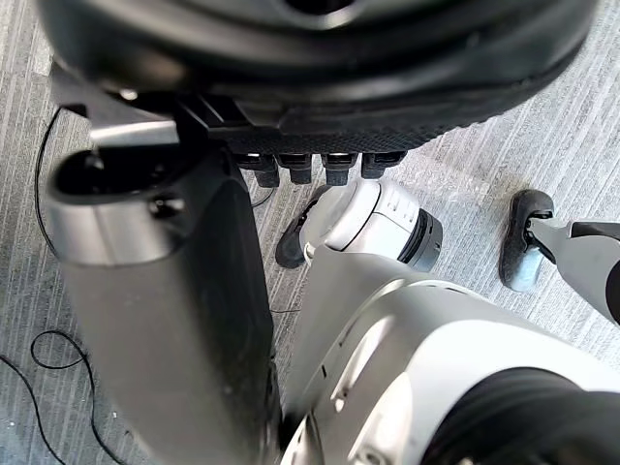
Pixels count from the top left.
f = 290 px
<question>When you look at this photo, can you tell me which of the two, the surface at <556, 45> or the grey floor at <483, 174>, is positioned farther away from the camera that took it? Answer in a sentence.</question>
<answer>Out of the surface at <556, 45> and the grey floor at <483, 174>, the one further from the camera is the grey floor at <483, 174>.</answer>
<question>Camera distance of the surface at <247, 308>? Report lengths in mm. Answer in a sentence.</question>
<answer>In camera coordinates, the surface at <247, 308> has a depth of 64 mm.</answer>
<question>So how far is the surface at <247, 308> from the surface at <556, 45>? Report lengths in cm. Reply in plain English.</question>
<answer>Straight-line distance, the surface at <247, 308> to the surface at <556, 45>: 7.3 cm.</answer>
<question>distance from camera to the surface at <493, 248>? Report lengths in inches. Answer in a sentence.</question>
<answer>In this image, the depth of the surface at <493, 248> is roughly 23.8 in.</answer>
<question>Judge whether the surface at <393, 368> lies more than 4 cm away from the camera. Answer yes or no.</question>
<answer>yes</answer>
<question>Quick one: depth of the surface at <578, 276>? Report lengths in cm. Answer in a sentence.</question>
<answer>The surface at <578, 276> has a depth from the camera of 39.4 cm.</answer>
